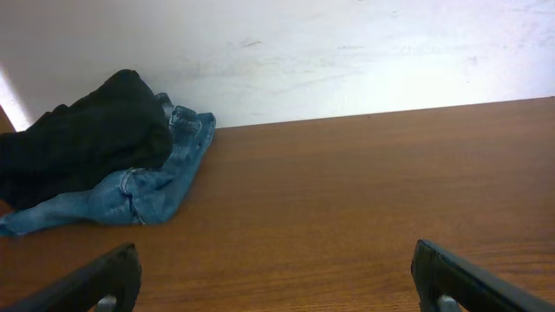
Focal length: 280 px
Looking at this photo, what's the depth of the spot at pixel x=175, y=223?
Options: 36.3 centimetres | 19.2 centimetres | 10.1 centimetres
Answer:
36.3 centimetres
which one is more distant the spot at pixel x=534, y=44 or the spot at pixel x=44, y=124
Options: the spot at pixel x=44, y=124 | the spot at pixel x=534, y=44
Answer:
the spot at pixel x=534, y=44
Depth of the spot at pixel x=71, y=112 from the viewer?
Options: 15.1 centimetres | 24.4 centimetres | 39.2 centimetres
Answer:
39.2 centimetres
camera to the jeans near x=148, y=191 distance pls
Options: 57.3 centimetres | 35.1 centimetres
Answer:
35.1 centimetres
